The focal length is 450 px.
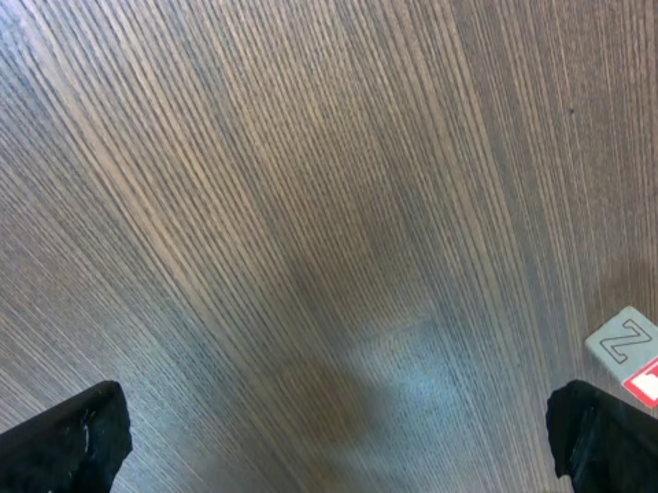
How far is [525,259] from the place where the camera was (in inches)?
7.68

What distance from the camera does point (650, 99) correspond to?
165mm

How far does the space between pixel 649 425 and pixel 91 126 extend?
173 millimetres

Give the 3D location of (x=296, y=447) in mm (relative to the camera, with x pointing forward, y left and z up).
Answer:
(238, 17, -107)

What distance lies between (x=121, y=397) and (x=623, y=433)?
0.318 feet

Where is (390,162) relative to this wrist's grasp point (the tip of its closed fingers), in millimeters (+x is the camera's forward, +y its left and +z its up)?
(74, -20, 66)

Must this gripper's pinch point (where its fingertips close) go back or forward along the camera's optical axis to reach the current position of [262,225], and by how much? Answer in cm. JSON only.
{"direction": "forward", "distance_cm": 8.1}

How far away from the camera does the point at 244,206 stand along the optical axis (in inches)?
6.78

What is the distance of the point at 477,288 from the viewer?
0.656 ft

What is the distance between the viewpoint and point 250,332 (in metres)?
0.20

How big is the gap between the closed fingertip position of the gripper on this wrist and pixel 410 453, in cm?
18.1

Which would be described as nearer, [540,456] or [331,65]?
[331,65]

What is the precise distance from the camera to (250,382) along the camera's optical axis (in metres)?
0.21

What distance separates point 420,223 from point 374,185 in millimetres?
26

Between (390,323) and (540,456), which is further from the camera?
(540,456)

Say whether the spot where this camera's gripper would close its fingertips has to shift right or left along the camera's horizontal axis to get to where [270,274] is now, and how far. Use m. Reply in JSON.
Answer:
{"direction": "left", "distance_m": 0.027}

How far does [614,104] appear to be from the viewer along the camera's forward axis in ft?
0.54

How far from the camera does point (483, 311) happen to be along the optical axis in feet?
0.68

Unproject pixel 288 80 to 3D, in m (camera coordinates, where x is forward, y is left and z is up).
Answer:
(0.153, 0.014, 0.057)

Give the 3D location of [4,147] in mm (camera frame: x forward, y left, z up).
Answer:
(155, 110, 34)

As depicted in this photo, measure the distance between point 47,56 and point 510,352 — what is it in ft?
0.74

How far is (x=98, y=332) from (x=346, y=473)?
154 mm

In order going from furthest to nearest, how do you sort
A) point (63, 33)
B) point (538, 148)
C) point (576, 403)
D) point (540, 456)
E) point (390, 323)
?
point (540, 456)
point (390, 323)
point (538, 148)
point (63, 33)
point (576, 403)

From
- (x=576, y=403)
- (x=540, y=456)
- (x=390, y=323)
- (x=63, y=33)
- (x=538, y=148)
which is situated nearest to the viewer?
(x=576, y=403)

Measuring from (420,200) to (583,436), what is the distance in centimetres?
10.9

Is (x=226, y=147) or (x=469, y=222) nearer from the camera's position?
(x=226, y=147)

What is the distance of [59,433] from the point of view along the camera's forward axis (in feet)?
0.25
